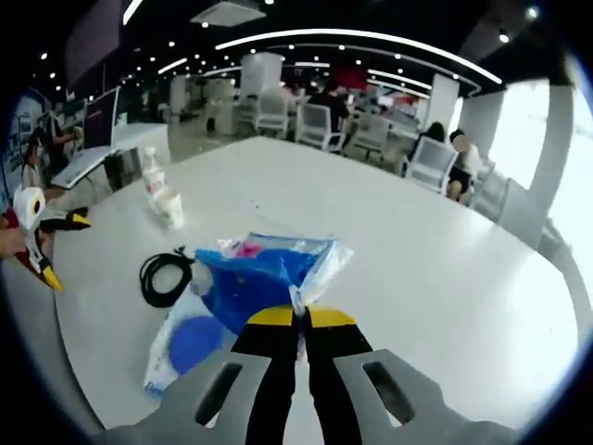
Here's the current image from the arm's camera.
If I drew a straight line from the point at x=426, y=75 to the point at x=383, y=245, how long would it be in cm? approx. 574.6 cm
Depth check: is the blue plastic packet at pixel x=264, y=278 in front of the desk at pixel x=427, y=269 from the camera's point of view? yes
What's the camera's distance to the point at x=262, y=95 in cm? approx. 243.5 cm
